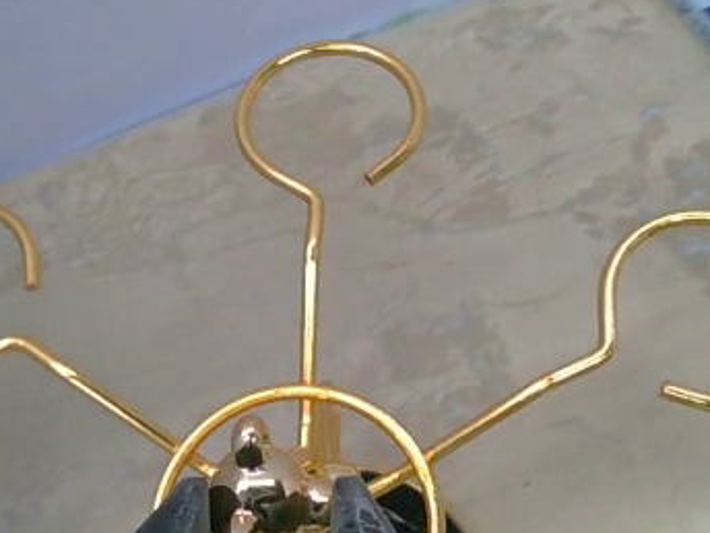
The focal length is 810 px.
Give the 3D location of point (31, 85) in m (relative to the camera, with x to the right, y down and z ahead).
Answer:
(-0.216, -0.120, 0.541)

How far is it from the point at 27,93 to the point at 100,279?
0.437 ft

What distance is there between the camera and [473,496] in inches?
18.10

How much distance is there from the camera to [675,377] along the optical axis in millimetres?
484

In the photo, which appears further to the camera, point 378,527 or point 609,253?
point 609,253

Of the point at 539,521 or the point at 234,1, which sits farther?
the point at 234,1

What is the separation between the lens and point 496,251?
52.8cm

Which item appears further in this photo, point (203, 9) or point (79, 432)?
point (203, 9)

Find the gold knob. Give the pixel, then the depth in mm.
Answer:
(261, 488), 144 mm

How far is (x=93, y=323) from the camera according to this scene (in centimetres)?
52.5

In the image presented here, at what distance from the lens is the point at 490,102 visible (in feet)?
1.90

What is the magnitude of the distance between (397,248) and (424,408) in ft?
0.36

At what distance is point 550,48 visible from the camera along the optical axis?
1.951ft

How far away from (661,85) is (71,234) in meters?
0.42

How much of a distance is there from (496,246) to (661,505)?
0.612 ft

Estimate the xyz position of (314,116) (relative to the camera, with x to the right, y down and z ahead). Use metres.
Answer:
(-0.029, -0.104, 0.584)

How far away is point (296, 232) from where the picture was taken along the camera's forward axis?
0.54m

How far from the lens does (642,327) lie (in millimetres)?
499
